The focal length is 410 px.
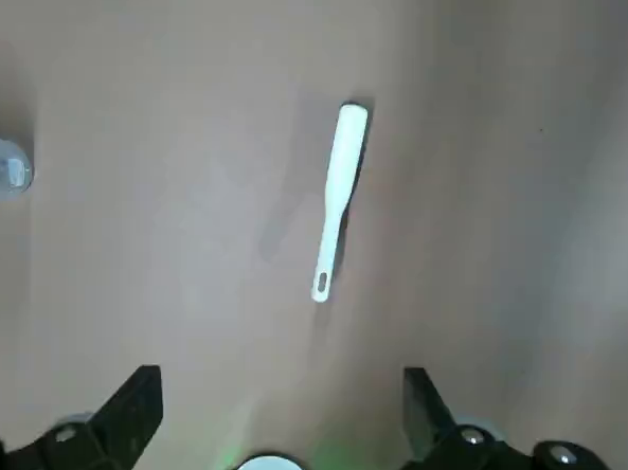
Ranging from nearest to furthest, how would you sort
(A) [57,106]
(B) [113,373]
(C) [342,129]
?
(C) [342,129], (A) [57,106], (B) [113,373]

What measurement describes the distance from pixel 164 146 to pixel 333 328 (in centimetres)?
39.1

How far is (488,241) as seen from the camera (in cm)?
64.6

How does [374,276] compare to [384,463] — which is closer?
[374,276]

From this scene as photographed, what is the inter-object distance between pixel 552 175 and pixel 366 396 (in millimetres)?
463

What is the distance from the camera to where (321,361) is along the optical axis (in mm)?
689

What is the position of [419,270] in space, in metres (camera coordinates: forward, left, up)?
(0.656, -0.168, -0.056)

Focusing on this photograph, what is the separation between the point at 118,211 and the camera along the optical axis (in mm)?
637

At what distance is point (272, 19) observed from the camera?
58.1 cm

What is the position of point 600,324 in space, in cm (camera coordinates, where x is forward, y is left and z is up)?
(67.4, -47.1, -14.7)

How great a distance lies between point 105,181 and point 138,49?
0.202m

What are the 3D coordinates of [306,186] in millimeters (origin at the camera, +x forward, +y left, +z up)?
(629, 11, 73)

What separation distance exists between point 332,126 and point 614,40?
0.414 metres

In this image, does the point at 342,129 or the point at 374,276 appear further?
the point at 374,276

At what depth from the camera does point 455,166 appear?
62.2 cm

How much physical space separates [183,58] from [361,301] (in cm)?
45.6

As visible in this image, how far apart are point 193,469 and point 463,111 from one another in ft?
2.500

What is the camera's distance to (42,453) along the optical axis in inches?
3.55

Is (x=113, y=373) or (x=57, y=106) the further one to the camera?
(x=113, y=373)

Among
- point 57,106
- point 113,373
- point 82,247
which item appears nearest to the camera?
point 57,106

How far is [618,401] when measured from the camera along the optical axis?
703 millimetres

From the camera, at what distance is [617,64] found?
59.2 cm

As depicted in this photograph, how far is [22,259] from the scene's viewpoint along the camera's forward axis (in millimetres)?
654
